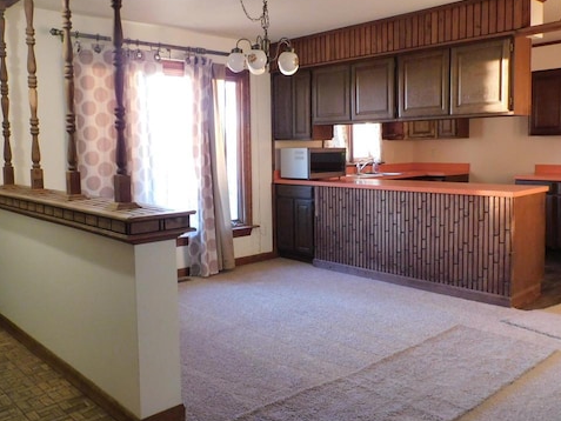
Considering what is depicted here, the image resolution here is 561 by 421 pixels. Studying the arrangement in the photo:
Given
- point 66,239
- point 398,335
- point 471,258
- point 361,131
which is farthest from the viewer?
point 361,131

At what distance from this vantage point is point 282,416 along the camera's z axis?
7.96 feet

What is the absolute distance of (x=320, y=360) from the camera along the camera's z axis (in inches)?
120

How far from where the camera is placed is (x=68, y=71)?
264 cm

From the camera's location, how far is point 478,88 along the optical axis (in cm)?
409

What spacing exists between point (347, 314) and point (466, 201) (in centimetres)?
134

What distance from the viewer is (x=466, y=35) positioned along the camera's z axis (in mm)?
4048

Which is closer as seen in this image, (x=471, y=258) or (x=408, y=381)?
(x=408, y=381)

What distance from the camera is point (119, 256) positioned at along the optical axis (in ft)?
7.43

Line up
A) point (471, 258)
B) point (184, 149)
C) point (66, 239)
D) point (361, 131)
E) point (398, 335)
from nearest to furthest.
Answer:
point (66, 239), point (398, 335), point (471, 258), point (184, 149), point (361, 131)

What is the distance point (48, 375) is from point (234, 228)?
2.76m

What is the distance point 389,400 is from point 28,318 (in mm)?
2284

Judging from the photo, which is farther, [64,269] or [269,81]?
[269,81]

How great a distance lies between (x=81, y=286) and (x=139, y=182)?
2121 millimetres

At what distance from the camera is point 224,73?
511 centimetres

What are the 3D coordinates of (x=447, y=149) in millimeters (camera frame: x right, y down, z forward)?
(2338, -850, 7085)

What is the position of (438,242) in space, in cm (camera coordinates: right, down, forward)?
(135, 27, 435)

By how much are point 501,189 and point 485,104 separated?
2.29 feet

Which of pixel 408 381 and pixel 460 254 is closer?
pixel 408 381

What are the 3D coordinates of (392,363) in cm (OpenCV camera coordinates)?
(65, 89, 298)

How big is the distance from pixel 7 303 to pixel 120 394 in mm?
1716

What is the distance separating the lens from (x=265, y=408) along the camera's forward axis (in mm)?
2505

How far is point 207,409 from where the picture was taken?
2.52 meters
